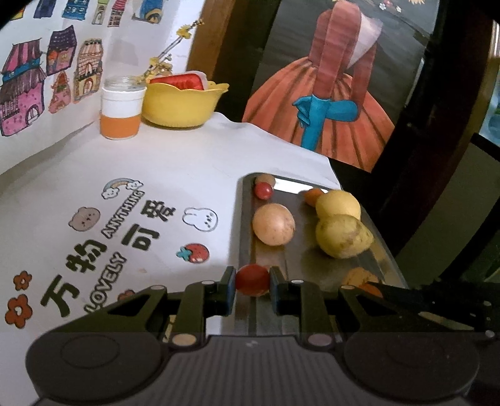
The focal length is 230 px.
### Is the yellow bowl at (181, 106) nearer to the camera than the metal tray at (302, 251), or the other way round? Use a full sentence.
Measured from the camera, the closer of the metal tray at (302, 251) and the yellow bowl at (181, 106) is the metal tray.

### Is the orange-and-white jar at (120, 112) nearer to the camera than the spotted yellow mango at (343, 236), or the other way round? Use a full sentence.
Measured from the camera, the closer of the spotted yellow mango at (343, 236) and the orange-and-white jar at (120, 112) is the spotted yellow mango.

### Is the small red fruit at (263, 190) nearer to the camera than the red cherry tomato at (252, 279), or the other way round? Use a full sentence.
Measured from the camera, the closer of the red cherry tomato at (252, 279) and the small red fruit at (263, 190) is the red cherry tomato.

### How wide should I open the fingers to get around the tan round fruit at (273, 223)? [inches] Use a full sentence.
The span of the tan round fruit at (273, 223) from edge to edge is 1.8 inches.

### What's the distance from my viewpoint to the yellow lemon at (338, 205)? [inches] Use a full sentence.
Along the camera's viewing axis, the yellow lemon at (338, 205) is 10.8 inches out.

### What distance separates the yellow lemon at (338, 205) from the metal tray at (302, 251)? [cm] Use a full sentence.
distance from the yellow lemon at (338, 205) to the metal tray at (302, 251) is roughly 7.6 centimetres

